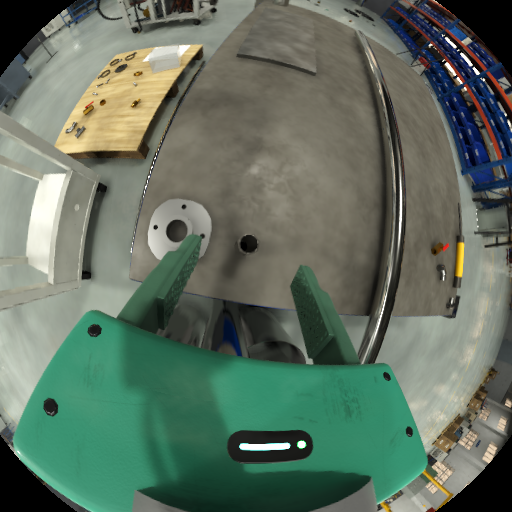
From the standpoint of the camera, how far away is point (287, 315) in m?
0.935

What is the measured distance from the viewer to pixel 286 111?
0.439 m

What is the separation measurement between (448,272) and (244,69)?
1.248 meters

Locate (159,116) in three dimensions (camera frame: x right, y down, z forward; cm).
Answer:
(-56.9, -82.3, 79.2)

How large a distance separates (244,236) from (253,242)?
2.4 cm

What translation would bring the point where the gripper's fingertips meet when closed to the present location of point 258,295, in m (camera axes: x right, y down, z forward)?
(0.011, 0.091, 0.293)

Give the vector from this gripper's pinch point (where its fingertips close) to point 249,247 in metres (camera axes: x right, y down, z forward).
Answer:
(-0.008, -0.021, 0.241)

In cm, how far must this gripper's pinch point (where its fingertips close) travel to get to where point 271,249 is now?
29.9

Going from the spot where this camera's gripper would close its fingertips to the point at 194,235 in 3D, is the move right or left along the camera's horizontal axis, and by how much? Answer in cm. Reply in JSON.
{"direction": "left", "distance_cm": 3.8}

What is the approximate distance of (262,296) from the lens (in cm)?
44.1

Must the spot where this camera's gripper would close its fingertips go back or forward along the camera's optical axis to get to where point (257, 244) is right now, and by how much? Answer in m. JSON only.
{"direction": "forward", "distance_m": 0.141}

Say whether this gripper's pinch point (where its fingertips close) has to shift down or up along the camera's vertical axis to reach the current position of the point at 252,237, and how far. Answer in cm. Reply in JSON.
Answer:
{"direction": "up", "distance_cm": 3.3}

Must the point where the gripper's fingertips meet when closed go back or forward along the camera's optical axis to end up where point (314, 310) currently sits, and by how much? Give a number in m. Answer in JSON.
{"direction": "back", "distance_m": 0.044}

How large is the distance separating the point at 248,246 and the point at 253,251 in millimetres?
120

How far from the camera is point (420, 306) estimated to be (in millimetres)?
547

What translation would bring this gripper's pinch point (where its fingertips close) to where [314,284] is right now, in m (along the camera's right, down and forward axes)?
(0.044, 0.016, -0.026)

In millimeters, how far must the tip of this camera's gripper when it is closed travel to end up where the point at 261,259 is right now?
293

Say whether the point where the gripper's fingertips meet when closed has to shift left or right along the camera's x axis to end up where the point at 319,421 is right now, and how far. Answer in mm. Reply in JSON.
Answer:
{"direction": "right", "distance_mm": 21}

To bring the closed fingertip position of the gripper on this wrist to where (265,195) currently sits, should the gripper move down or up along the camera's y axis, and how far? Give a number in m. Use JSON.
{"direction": "up", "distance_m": 0.148}

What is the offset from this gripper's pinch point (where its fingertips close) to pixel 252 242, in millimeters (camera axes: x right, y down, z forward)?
(-1, -27, 192)
